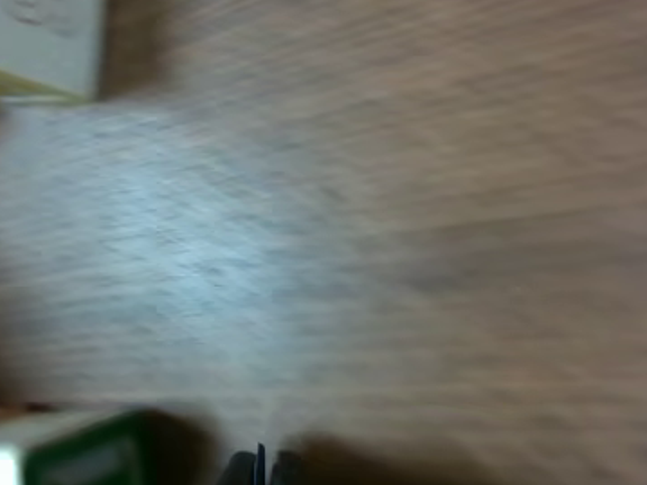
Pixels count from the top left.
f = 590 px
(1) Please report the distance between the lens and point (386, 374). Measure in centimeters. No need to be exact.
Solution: About 9 centimeters.
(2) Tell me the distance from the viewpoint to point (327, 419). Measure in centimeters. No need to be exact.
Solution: Close to 9 centimeters.
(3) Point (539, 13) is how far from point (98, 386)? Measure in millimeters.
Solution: Estimated: 98 millimeters.
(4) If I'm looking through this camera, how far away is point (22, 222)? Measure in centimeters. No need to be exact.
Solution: I'd estimate 12 centimeters.
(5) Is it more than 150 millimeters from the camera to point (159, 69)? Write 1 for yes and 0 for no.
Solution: 0
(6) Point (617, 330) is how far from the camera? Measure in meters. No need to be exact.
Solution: That's 0.08 meters.
